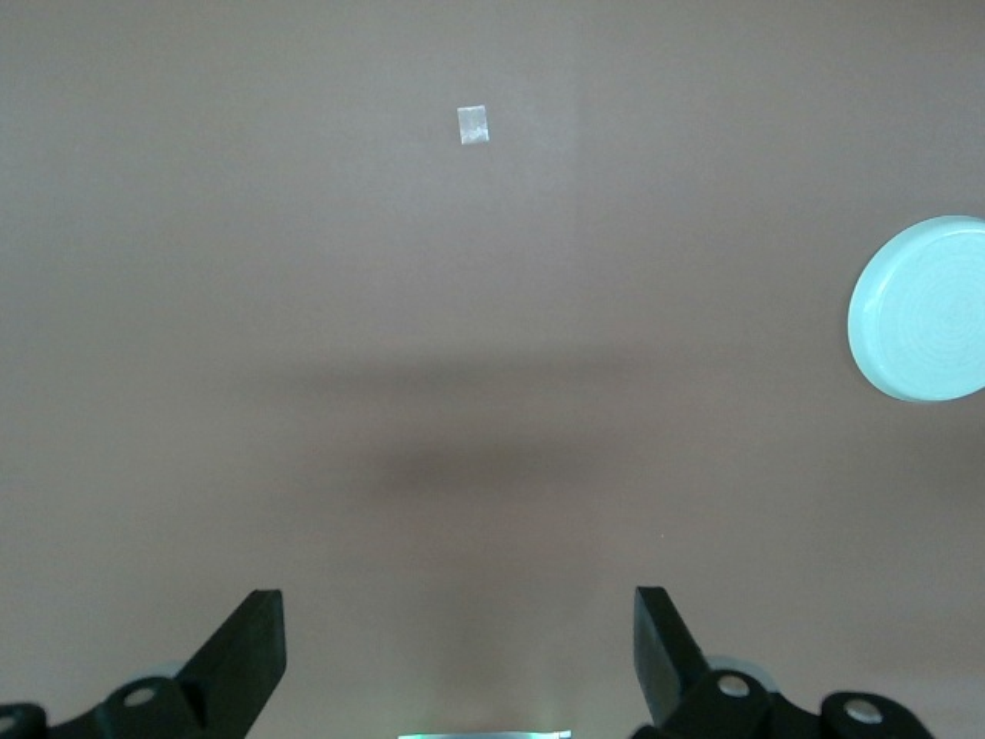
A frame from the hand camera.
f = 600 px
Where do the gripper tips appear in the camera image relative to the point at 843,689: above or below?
Above.
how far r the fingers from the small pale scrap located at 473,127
Around 44.8 cm.
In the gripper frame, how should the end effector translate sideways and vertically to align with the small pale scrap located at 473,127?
1.1 cm to the left / 24.6 cm up.
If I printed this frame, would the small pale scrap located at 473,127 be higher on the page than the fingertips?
Yes.
